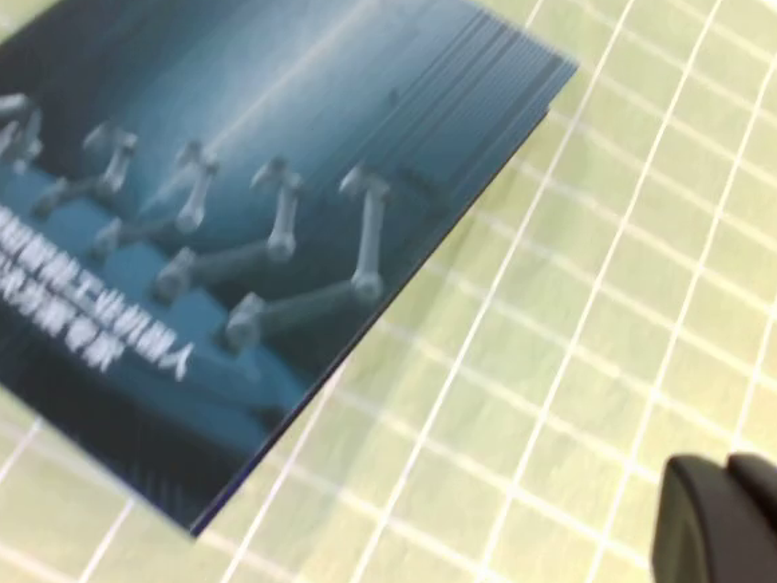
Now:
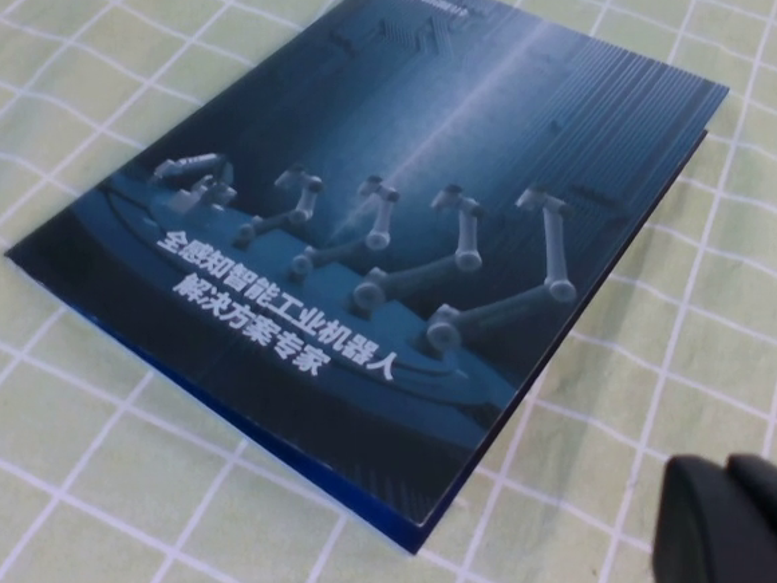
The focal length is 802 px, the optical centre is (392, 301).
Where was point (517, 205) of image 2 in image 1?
[341, 186]
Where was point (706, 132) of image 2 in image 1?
[546, 113]
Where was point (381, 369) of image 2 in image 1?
[174, 364]
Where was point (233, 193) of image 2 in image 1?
[40, 148]
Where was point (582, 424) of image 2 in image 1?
[372, 414]
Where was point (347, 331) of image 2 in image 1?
[146, 319]
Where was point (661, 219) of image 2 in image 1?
[485, 205]
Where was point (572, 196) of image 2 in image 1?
[399, 179]
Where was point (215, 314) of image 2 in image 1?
[5, 295]
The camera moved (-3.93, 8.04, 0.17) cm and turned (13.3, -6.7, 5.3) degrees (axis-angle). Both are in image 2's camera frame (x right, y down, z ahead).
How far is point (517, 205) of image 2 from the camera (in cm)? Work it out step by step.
In image 1: (341, 186)
Lens distortion: small
With the camera's turn undone = (341, 186) rotated by (-13.3, 6.7, -5.3) degrees = (433, 374)
Shift in y = 374 - 205 = 169 px
Pixels from centre = 374 - 301 = 73 px
Depth = (focal length · move down - pixels from centre · move ahead) / shift = (802 · 8.04 - 73 · 0.17) / 169 = (6448.08 - 12.41) / 169 = 6435.67 / 169 = 38.1 cm
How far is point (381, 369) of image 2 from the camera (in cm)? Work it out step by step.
In image 1: (174, 364)
Lens distortion: small
With the camera's turn undone = (174, 364) rotated by (-13.3, 6.7, -5.3) degrees = (280, 571)
Shift in y = 571 - 369 = 202 px
Pixels from centre = 571 - 301 = 270 px
Depth = (focal length · move down - pixels from centre · move ahead) / shift = (802 · 8.04 - 270 · 0.17) / 202 = (6448.08 - 45.9) / 202 = 6402.18 / 202 = 31.7 cm
